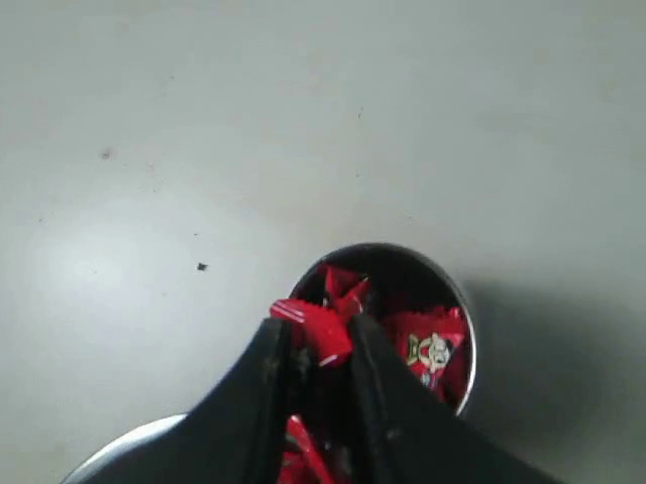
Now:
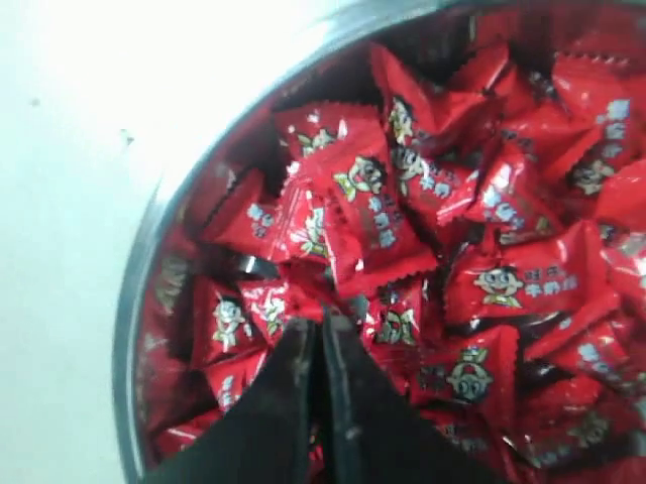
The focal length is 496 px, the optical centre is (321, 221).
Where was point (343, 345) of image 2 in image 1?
on the gripper
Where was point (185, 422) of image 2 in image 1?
out of view
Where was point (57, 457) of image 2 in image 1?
out of view
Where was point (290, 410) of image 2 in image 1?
on the gripper
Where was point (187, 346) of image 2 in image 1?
out of view
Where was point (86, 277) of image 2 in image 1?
out of view
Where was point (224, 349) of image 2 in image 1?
out of view
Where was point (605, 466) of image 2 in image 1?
out of view
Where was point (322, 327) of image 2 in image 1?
on the gripper
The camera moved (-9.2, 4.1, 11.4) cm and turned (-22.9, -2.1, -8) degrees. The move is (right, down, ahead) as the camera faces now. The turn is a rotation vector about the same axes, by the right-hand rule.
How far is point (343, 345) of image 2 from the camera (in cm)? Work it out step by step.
In image 1: it moves with the camera, so can't triangulate
Estimated depth ~ 9.9 cm
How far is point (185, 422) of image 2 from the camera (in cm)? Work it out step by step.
In image 1: out of view, so can't triangulate
Estimated depth ~ 17.6 cm
